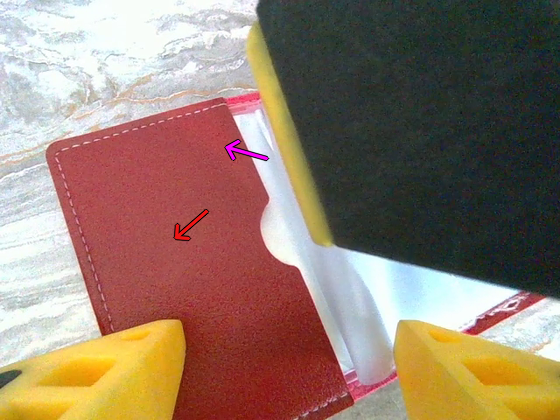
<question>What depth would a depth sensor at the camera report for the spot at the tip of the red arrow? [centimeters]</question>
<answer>Along the camera's viewing axis, the spot at the tip of the red arrow is 10 centimeters out.</answer>
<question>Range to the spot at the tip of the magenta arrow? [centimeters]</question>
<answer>The spot at the tip of the magenta arrow has a depth from the camera of 11 centimeters.</answer>
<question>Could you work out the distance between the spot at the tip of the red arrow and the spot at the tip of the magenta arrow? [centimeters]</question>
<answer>A string stretched from the spot at the tip of the red arrow to the spot at the tip of the magenta arrow would measure 3 centimeters.</answer>
